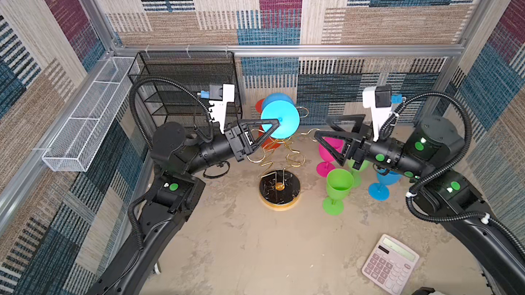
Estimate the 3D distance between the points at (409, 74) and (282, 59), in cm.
49.8
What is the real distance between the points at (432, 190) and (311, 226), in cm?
52.7
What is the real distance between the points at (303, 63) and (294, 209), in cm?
53.8
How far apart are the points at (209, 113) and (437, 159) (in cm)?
39.8
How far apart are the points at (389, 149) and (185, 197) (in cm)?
37.2
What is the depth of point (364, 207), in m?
0.977
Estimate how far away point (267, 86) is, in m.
1.110
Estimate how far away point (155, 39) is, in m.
0.936
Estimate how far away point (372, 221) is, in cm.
94.7
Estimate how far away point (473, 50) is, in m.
0.924
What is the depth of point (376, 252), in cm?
85.5
